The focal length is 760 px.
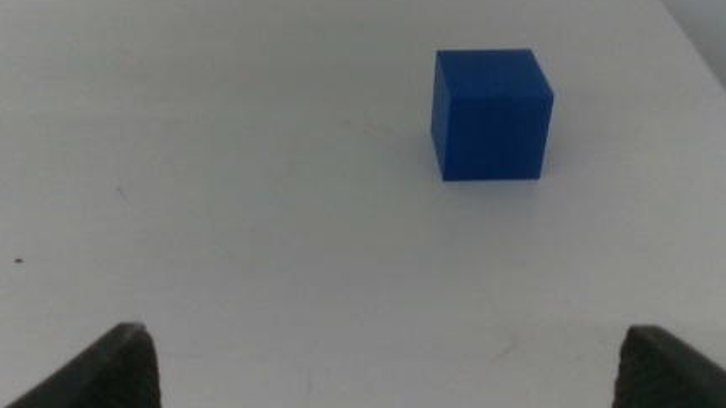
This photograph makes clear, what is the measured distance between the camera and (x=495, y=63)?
0.397m

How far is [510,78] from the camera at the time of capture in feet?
1.257

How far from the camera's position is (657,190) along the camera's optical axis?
0.398m

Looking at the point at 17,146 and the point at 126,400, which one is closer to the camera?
the point at 126,400

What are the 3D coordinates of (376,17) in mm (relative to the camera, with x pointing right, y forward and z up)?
(10, 560, 137)

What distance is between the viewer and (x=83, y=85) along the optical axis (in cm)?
47.1

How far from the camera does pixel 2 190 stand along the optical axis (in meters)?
0.384

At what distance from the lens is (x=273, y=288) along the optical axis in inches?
13.14

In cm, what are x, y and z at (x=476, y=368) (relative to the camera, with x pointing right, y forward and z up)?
(4.4, 30.1, -6.4)

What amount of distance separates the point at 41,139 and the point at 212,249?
0.141 m

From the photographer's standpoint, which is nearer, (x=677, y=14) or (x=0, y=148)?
(x=0, y=148)

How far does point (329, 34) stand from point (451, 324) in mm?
282

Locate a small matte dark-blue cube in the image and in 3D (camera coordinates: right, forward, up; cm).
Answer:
[489, 114], at (6.2, 37.6, 4.4)

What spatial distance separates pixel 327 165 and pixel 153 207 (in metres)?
0.094

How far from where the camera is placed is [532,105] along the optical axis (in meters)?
0.373

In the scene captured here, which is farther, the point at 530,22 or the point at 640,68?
the point at 530,22

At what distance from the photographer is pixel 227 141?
1.394ft

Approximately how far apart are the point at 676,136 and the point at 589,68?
0.086 meters
